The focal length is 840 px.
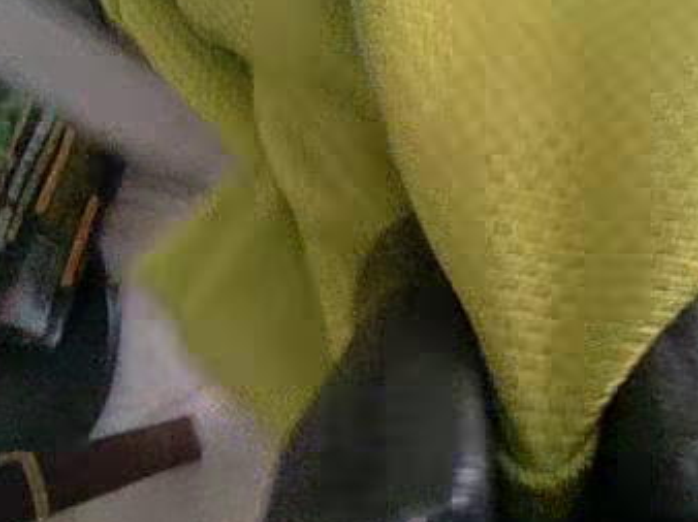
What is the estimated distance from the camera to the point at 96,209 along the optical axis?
73.2cm

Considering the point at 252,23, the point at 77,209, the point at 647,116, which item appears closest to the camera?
the point at 647,116

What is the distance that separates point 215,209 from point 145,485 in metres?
0.67

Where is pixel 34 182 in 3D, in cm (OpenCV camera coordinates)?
(-22.6, -5.8, 64.3)

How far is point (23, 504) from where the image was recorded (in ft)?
1.65

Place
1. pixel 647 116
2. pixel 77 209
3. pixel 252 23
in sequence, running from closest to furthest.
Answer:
pixel 647 116
pixel 252 23
pixel 77 209

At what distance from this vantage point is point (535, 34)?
59mm

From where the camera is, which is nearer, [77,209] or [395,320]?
[395,320]

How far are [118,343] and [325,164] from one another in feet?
2.25

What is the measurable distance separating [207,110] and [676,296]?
0.253 ft

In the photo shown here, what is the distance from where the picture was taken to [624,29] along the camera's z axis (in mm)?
58

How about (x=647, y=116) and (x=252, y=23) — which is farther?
(x=252, y=23)

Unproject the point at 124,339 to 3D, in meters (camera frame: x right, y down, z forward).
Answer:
(-0.187, 0.067, 0.749)

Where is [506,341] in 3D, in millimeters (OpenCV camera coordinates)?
(11, 6, 60)

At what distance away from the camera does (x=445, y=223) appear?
2.44 inches

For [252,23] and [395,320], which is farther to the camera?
[252,23]

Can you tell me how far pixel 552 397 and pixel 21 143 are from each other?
626 mm

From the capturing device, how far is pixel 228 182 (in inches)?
4.66

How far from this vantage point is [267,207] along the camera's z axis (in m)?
0.11

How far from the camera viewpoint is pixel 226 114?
0.381 feet

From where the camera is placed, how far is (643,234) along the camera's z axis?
2.24 inches
